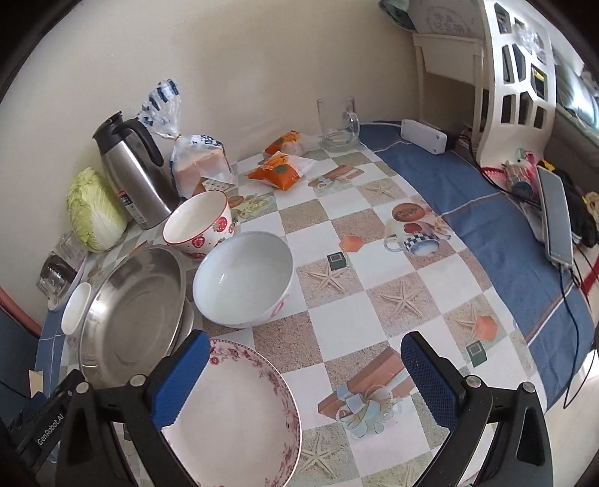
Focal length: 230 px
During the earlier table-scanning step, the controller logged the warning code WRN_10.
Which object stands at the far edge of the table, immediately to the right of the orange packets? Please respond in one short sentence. It is a clear glass mug.
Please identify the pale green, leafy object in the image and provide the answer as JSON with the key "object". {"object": "cabbage"}
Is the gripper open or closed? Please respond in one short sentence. The gripper is open.
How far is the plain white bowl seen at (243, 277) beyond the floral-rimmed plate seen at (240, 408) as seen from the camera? 8.1 cm
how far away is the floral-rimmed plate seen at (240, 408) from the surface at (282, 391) 5.3 cm
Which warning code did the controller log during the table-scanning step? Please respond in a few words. Warning code WRN_10.
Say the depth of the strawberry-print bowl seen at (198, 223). 36.0 cm
